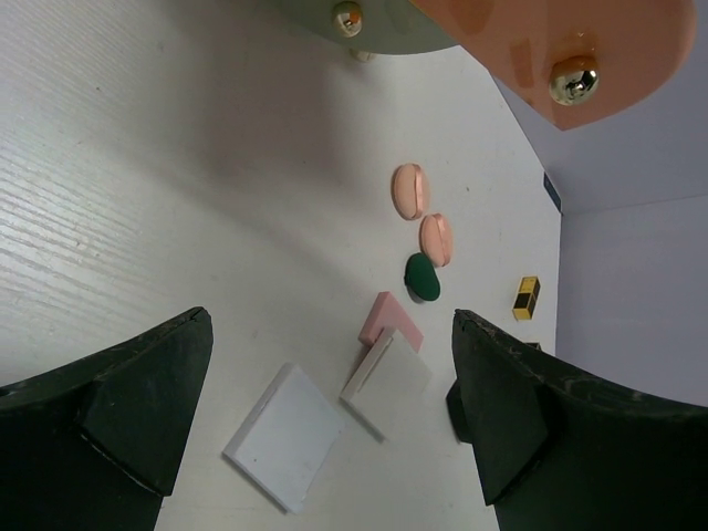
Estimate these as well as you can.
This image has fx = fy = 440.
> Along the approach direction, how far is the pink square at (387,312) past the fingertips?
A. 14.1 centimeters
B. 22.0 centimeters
A.
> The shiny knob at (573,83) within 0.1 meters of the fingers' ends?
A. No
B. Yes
A.
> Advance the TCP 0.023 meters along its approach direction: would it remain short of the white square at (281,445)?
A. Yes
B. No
B.
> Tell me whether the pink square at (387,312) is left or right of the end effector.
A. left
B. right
B.
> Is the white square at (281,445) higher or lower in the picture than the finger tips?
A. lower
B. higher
A.
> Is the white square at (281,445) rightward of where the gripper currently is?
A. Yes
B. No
B.
